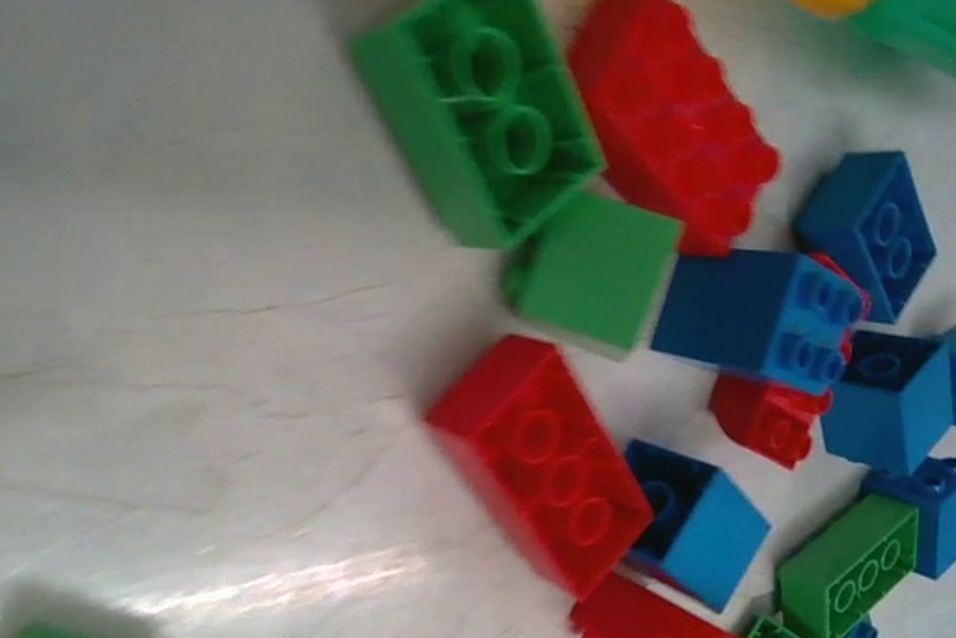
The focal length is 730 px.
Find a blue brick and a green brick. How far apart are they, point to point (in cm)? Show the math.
Blue brick: at (861, 217), depth ≈ 22.0 cm
Green brick: at (468, 77), depth ≈ 13.9 cm
Gap across the image ≈ 12.3 cm
Depth gap = 22.0 - 13.9 = 8.1 cm
Total distance = sqrt(gap across the image^2 + depth gap^2) = sqrt(12.3^2 + 8.1^2) = 14.7 cm
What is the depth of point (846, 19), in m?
0.188
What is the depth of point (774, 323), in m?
0.185
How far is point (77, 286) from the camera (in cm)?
13.0
